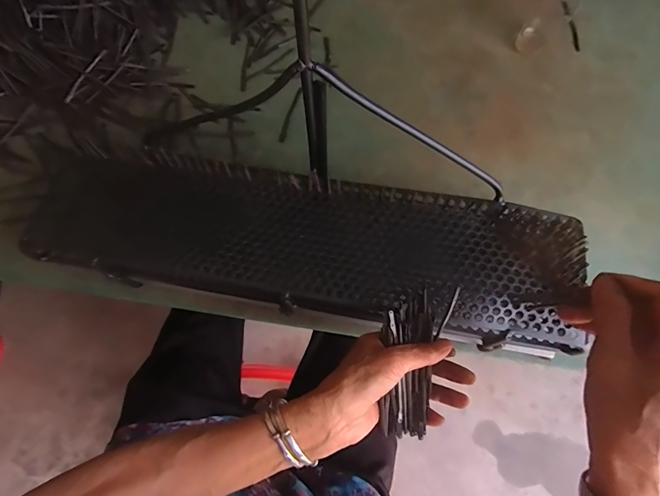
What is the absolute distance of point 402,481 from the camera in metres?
1.022

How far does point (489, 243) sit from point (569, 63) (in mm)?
382

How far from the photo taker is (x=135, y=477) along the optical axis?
28.6 cm

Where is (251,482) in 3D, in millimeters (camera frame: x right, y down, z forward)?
(-63, 187, 295)

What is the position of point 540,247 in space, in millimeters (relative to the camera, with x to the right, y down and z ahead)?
(212, -1, 372)

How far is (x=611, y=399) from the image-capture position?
23.9cm

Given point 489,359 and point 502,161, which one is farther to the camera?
point 489,359

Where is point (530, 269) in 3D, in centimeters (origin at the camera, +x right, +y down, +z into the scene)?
(21.0, 2.3, 38.6)

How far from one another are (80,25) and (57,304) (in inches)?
40.28

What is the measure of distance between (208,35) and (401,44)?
307 millimetres

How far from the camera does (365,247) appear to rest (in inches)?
15.79

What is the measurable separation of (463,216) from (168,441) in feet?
1.149

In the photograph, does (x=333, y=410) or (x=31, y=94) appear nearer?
(x=333, y=410)

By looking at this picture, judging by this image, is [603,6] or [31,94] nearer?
[31,94]

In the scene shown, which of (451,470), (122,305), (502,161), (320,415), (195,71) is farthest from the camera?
(122,305)

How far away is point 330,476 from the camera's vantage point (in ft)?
1.505

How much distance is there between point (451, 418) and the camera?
1040mm

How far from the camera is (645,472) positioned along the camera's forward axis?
0.736ft

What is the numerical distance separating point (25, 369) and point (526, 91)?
141.4cm

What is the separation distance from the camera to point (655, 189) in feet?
1.739

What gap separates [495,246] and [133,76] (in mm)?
553

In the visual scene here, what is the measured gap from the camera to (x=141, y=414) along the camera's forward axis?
0.459 metres

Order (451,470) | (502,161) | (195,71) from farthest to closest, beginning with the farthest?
(451,470), (195,71), (502,161)
